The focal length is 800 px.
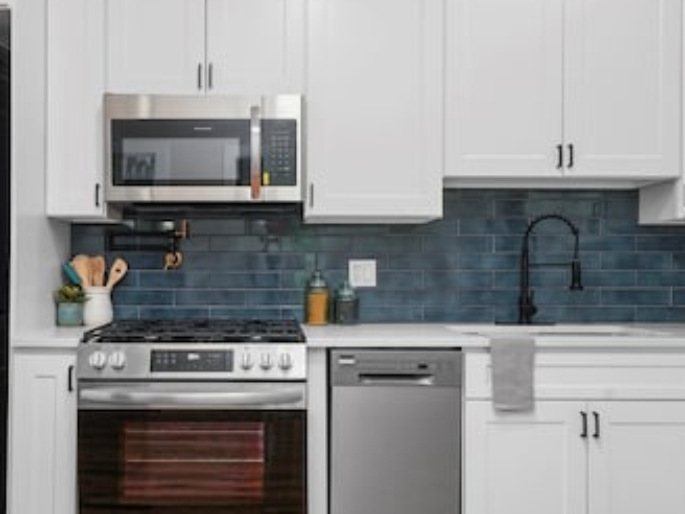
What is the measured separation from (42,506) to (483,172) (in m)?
1.95

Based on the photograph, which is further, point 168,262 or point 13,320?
point 168,262

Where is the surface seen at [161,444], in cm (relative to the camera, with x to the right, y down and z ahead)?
(-58, 60, 253)

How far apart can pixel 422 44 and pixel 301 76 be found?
46 cm

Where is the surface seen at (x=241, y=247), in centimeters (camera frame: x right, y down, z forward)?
(-42, -4, 328)

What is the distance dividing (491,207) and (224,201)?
116 centimetres

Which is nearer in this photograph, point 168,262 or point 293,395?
point 293,395

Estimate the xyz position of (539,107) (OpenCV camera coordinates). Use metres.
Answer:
(0.72, -0.55, 3.05)

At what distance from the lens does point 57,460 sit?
259 cm

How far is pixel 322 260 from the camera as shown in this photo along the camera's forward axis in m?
3.32

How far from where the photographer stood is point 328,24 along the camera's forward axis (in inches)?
117

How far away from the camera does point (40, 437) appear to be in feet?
8.50

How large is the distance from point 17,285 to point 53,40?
919 millimetres

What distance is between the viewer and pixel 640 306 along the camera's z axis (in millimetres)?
3448

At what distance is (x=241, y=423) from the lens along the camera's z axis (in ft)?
8.39

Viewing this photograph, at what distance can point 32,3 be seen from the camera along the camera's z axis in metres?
2.75

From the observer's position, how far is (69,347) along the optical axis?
259cm

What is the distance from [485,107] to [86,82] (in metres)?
1.47

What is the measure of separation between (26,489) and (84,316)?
685mm

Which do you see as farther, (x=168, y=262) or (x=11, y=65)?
(x=168, y=262)

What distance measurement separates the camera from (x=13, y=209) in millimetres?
2589
